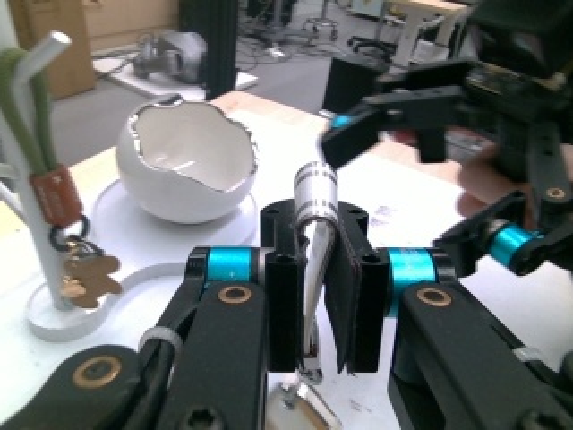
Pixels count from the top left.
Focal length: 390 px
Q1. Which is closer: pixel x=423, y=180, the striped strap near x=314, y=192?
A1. The striped strap near x=314, y=192

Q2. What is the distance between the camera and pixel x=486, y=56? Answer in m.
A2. 0.201 meters

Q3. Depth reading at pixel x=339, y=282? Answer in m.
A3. 0.091 meters

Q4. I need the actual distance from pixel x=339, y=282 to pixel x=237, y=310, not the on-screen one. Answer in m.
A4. 0.032 meters

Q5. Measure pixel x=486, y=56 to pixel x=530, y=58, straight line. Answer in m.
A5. 0.027 meters

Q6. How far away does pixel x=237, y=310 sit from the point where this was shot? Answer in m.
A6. 0.066 meters

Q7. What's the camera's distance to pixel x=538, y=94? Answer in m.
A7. 0.183 meters

